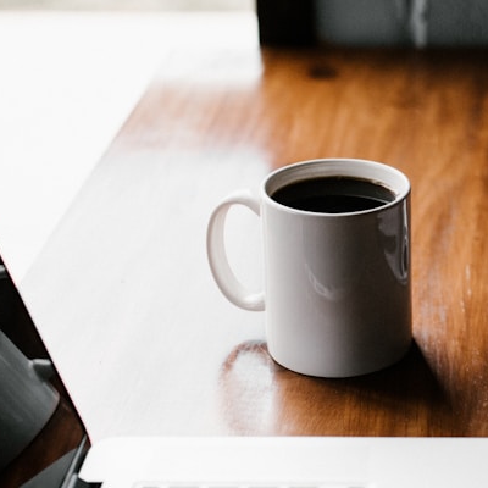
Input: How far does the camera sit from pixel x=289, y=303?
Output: ~91 cm
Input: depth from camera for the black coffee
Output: ~92 cm
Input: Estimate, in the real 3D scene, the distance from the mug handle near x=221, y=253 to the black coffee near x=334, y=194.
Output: ~8 cm
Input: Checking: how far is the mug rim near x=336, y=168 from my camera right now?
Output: ~93 cm
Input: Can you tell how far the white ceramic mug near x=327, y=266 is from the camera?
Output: ~89 cm
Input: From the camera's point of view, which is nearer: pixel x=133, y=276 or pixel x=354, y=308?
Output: pixel x=354, y=308
